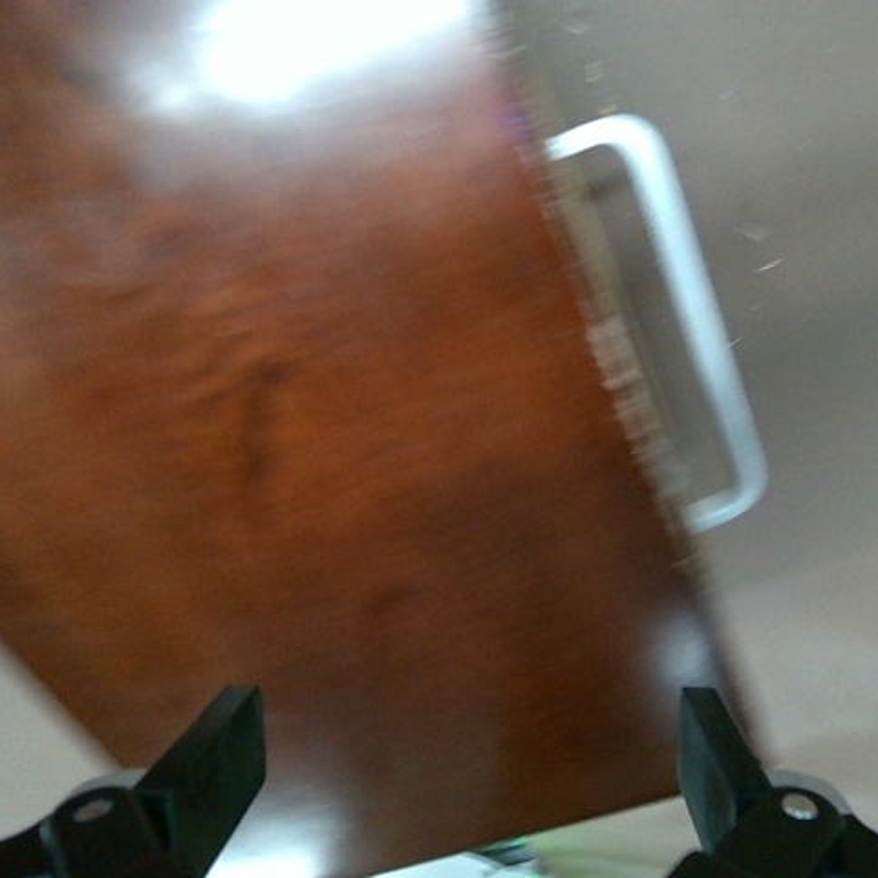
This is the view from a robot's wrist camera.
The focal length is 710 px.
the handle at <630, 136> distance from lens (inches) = 15
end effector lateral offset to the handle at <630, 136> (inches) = right: 3
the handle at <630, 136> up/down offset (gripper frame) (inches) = up: 8
